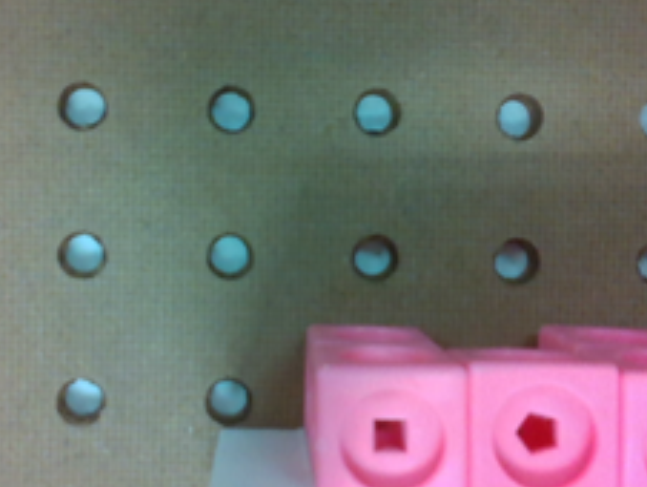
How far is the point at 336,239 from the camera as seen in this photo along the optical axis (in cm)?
15.4

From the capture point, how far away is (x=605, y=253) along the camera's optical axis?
15.8cm

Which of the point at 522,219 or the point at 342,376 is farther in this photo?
the point at 522,219

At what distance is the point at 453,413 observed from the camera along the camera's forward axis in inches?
4.58

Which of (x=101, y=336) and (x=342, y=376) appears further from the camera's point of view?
(x=101, y=336)

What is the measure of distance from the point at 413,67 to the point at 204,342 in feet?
0.198

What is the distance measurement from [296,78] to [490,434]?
70 millimetres

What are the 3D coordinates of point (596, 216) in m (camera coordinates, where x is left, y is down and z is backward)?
(-0.048, -0.005, -0.158)

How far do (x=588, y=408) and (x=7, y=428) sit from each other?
0.096 metres

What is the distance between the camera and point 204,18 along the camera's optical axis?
0.494 ft

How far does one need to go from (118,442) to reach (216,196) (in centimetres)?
4.6

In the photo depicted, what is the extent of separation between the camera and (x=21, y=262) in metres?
0.150

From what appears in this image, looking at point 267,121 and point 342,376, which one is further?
point 267,121

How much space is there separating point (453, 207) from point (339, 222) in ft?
0.067

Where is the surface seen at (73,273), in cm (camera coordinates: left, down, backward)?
(4.3, 0.5, -15.1)

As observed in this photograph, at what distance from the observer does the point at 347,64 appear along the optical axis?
0.502 ft

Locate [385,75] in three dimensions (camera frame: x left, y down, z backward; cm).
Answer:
(-1.1, -2.9, -15.4)

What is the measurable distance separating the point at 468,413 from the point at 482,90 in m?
0.063

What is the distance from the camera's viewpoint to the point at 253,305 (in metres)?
0.154

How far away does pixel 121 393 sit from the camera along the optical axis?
6.00 inches

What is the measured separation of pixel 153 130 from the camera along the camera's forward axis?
0.495 ft
